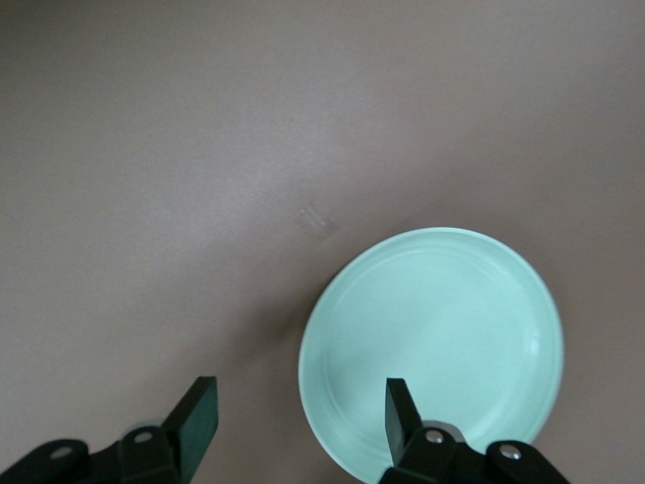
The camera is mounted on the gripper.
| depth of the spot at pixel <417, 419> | 12.3 cm |
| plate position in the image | <434, 342> |
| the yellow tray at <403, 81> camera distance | Not found |
